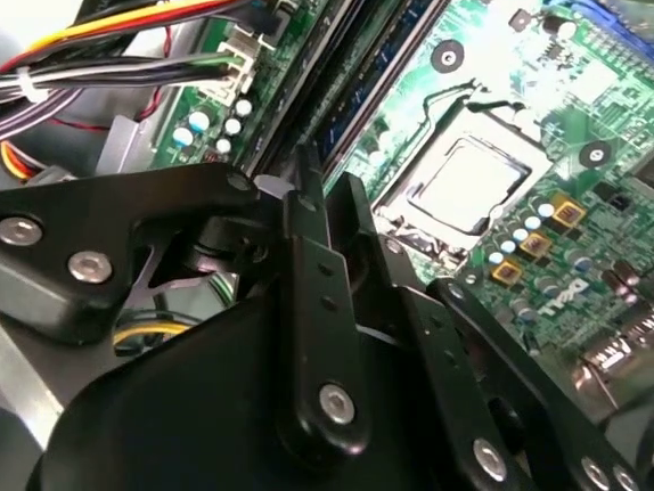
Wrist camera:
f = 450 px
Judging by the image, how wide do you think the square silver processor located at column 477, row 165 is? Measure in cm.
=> About 5.5 centimetres
